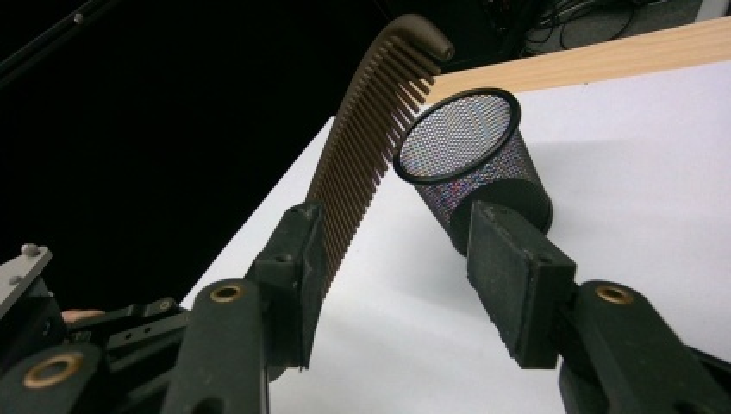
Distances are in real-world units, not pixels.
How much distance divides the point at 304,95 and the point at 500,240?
1450 mm

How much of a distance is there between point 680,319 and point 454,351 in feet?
0.415

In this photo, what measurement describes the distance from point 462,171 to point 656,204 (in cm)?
13.7

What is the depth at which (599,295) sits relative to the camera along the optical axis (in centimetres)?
6.7

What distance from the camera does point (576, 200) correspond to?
27.6cm

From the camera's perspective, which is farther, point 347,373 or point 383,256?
point 383,256

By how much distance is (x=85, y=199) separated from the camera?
3.227 feet

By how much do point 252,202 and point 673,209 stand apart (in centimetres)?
124.6

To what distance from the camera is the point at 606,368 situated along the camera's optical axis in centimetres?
5.5

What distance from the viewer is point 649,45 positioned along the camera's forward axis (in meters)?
0.366

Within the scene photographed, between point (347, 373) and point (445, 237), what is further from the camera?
point (445, 237)

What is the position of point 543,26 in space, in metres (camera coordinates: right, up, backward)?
(0.808, 0.811, -1.667)

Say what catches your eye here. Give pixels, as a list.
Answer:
- cup (469, 159)

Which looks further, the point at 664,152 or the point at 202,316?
the point at 664,152

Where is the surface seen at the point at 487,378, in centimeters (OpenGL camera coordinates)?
(7.6, -10.6, -23.1)

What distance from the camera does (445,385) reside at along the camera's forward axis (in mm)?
242

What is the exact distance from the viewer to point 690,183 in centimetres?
23.9

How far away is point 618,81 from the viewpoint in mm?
329
